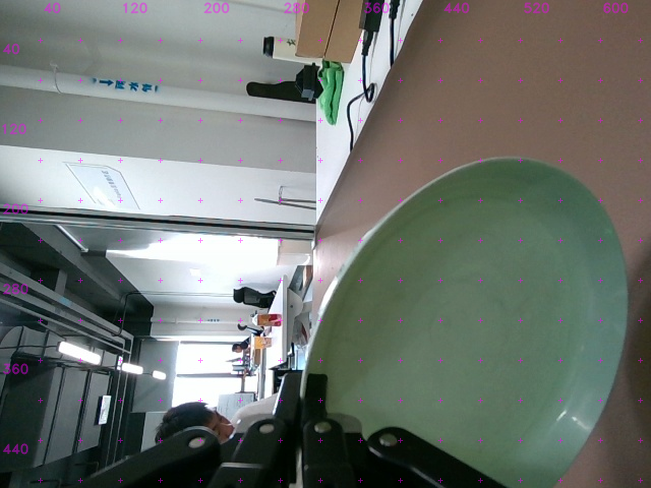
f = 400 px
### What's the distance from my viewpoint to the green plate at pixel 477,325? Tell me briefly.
Approximately 17.0 cm.

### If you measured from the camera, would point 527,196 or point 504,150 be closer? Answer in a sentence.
I'd say point 527,196.

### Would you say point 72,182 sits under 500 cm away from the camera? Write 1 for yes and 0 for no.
1

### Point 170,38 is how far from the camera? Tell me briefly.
About 218.9 cm from the camera.

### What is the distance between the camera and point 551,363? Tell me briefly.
18.0 cm or so.

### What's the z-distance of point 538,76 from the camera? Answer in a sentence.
It's 28.0 cm away.

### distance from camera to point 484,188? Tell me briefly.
Roughly 14.8 cm from the viewpoint.

